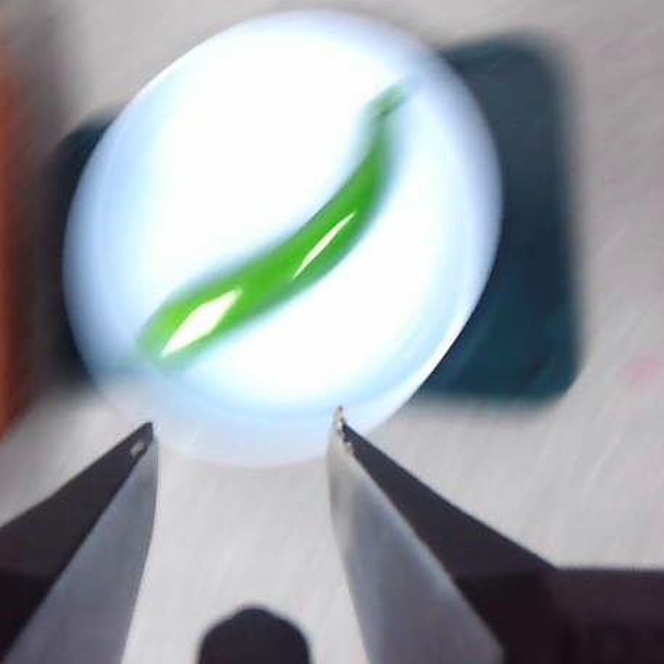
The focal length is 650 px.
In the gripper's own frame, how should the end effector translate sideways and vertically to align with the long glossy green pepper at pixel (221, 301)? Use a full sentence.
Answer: The alignment correction needed for the long glossy green pepper at pixel (221, 301) in the gripper's own frame is 1.1 centimeters to the left and 2.9 centimeters down.
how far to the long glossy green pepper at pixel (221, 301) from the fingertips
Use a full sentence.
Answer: The long glossy green pepper at pixel (221, 301) sits 17.4 centimeters from the gripper's fingertips.
